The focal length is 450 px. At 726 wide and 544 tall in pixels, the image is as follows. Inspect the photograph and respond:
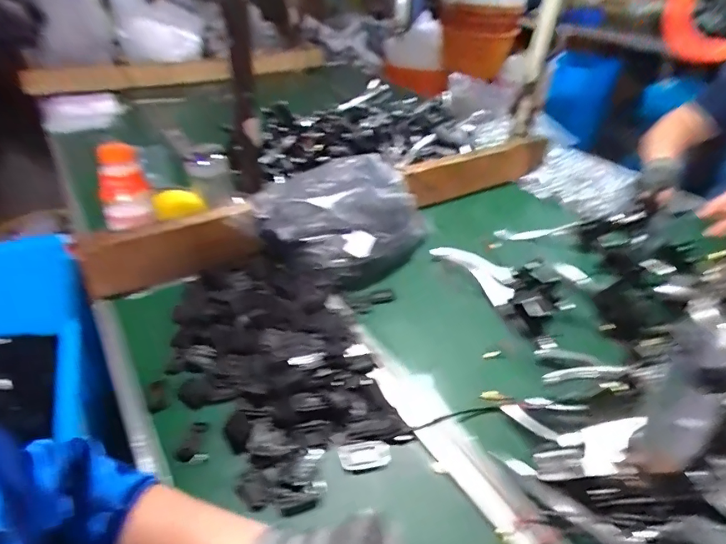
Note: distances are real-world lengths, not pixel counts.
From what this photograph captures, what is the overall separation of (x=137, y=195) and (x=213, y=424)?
0.36m

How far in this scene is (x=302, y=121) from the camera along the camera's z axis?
3.840 ft

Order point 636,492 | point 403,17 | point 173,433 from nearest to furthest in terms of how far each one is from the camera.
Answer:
point 636,492
point 173,433
point 403,17

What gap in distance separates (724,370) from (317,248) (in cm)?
50.4

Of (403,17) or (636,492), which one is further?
(403,17)

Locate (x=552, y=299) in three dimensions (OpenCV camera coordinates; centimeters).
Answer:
(28.7, 4.2, 67.8)

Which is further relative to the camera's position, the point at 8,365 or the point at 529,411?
the point at 8,365

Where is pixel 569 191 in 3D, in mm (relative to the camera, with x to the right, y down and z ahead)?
(467, -181, 1009)

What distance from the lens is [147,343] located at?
58.3 centimetres

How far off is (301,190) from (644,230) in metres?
0.61

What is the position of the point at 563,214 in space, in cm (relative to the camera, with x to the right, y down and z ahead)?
(43.9, -12.6, 98.0)

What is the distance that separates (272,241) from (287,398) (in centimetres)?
26.8

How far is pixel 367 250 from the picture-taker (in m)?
0.70

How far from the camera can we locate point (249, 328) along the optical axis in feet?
1.93

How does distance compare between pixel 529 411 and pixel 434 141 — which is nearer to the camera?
pixel 529 411

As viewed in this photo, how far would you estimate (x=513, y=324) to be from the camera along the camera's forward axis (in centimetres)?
64.3

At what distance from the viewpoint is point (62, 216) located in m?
2.00

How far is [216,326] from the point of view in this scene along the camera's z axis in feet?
1.94

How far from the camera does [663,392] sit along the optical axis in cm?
31.5

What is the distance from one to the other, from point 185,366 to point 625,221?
0.74 meters

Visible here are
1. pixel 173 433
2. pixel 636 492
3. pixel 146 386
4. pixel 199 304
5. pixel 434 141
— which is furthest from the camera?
pixel 434 141

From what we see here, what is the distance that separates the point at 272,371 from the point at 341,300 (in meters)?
0.16

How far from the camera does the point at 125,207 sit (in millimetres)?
659
